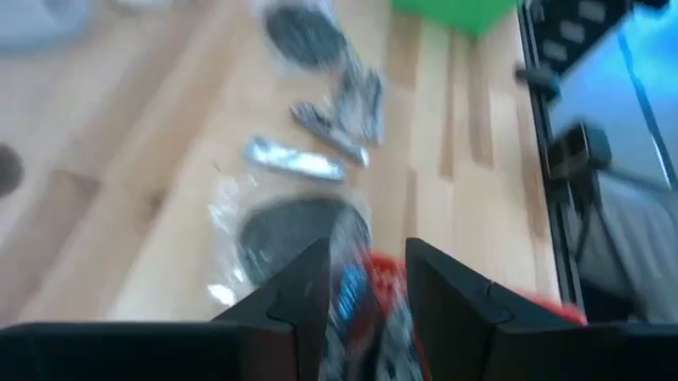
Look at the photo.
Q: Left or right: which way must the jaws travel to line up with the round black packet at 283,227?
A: Easy: left.
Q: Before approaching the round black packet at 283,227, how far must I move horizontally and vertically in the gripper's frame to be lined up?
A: The gripper should go 54 mm left and 55 mm down.
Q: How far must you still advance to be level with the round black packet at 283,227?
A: Approximately 136 mm.
